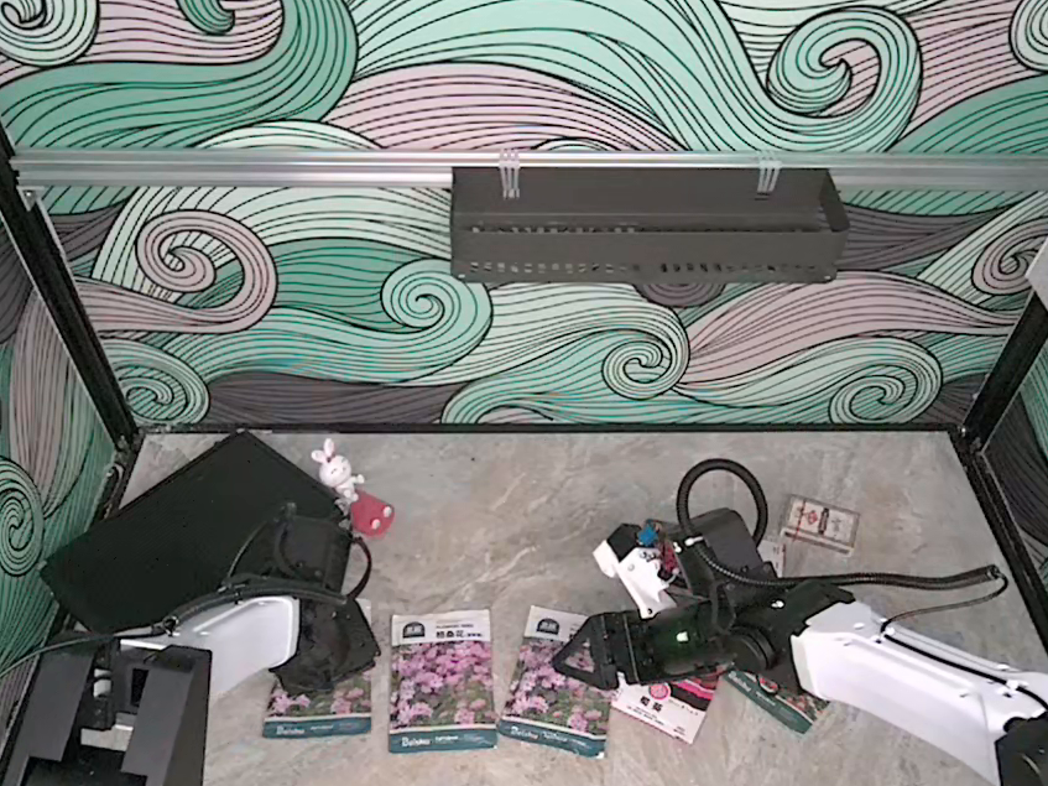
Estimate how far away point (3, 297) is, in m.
0.999
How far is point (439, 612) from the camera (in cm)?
104.8
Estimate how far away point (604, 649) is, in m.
0.785
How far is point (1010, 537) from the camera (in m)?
1.182
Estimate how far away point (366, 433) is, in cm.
124.1
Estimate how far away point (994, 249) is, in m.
1.067
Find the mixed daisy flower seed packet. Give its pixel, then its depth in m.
(792, 709), 0.958 m
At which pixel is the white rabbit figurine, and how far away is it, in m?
(335, 472), 1.088 m
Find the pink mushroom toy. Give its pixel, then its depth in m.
(374, 516), 1.117 m
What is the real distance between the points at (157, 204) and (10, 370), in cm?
24.9
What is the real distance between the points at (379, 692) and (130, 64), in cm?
68.9
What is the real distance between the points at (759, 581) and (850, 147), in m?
0.537
